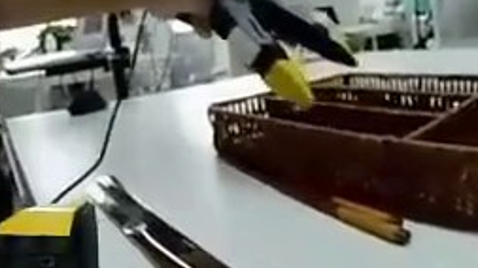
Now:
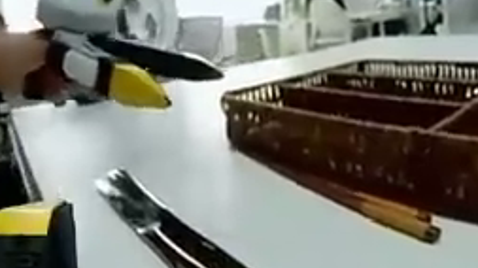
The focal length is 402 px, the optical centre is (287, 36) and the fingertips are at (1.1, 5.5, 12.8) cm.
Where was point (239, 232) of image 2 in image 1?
[220, 234]
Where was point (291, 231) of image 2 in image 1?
[270, 233]
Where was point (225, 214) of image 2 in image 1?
[209, 217]
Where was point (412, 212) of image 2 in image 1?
[385, 216]
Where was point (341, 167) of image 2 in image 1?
[319, 173]
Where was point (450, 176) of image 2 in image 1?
[421, 182]
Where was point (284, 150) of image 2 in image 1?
[265, 158]
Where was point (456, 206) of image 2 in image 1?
[427, 211]
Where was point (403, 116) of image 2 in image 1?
[381, 125]
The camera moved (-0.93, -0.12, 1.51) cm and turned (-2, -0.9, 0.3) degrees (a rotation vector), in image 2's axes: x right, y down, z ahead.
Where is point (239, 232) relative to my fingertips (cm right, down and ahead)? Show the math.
Match in image 1: (220, 234)
Lens distortion: too large to triangulate
Estimated depth ~ 23.6 cm
Right of the camera ~ -3.1 cm
Down from the camera ~ 12.7 cm
From the fingertips = (right, down, depth) - fingertips = (-3.1, 12.7, 23.6) - (1.1, 5.5, 12.8) = (-4.2, 7.2, 10.8) cm
If I closed now, would that point be between the fingertips? no
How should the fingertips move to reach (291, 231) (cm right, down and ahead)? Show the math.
Match in image 1: (270, 233)
Lens distortion: too large to triangulate
Estimated depth ~ 23.4 cm
Right of the camera ~ 0.3 cm
Down from the camera ~ 12.4 cm
From the fingertips = (right, down, depth) - fingertips = (0.3, 12.4, 23.4) - (1.1, 5.5, 12.8) = (-0.8, 6.9, 10.6) cm
If I closed now, would that point be between the fingertips? no
